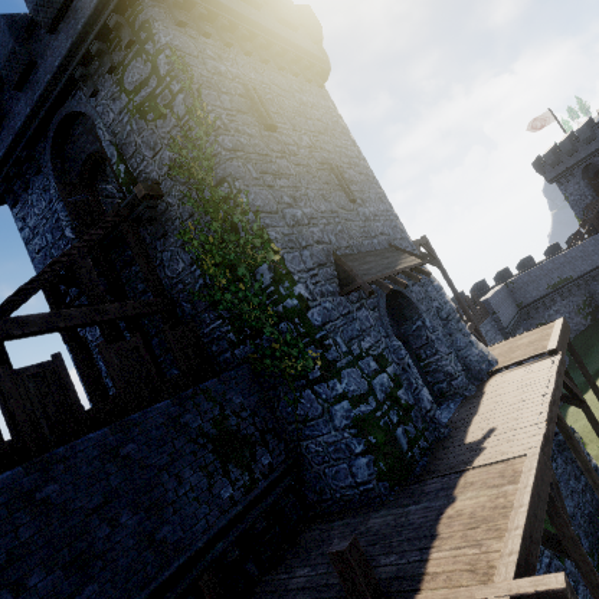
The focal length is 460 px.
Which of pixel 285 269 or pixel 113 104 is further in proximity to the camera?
pixel 113 104

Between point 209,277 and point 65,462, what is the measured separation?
5.78m

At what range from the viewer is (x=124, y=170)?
42.0ft

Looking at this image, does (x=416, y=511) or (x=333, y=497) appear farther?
(x=333, y=497)

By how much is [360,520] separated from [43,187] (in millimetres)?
14253

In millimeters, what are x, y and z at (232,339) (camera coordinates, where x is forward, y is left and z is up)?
(11960, 1773, -1014)

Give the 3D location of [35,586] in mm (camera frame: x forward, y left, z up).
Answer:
(6011, 3460, -3735)

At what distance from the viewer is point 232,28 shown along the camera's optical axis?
572 inches

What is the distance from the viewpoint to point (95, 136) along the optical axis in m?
13.3

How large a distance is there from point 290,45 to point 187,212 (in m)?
9.47

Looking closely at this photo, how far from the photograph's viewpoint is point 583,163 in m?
49.2

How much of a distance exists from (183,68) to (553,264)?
138ft

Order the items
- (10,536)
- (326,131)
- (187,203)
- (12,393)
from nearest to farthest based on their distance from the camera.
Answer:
(10,536) < (12,393) < (187,203) < (326,131)

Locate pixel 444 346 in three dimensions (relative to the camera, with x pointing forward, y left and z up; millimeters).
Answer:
(15732, -4791, -1538)

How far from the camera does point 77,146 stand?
48.5 ft

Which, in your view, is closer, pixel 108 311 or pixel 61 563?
pixel 61 563

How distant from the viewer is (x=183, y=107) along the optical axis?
11534mm

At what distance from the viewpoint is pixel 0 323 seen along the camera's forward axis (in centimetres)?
820

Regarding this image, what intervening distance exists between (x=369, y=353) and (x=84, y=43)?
11.8 metres

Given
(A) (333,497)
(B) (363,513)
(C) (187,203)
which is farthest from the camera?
(C) (187,203)

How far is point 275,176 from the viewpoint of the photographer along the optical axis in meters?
12.6

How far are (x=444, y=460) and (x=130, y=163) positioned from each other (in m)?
11.4

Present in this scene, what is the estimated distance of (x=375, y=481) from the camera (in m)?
10.5
